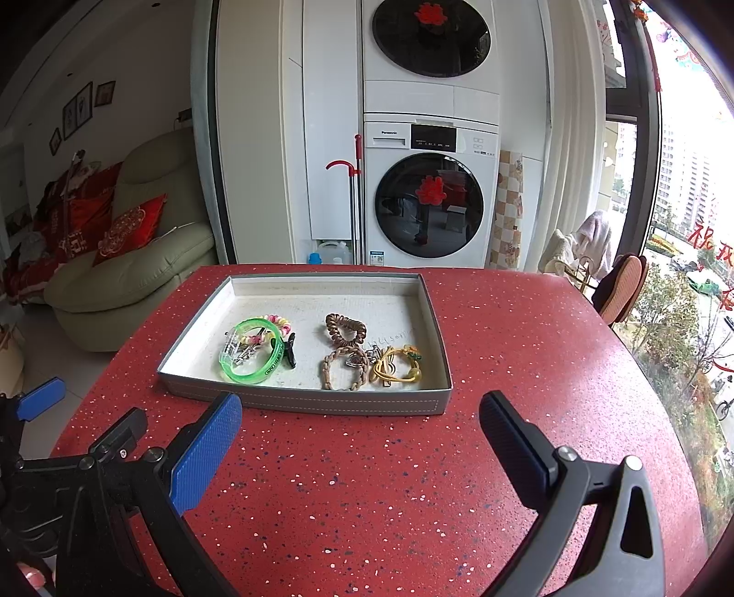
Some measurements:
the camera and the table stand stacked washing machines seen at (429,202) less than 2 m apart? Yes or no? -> Yes
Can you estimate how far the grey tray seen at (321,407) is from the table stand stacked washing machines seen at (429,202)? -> About 113.3 cm
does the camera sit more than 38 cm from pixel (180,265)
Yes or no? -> Yes
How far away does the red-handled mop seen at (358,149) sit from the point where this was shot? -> About 90.0 cm
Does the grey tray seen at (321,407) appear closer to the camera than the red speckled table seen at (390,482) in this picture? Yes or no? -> No
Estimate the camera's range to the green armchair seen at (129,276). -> About 75.4 cm
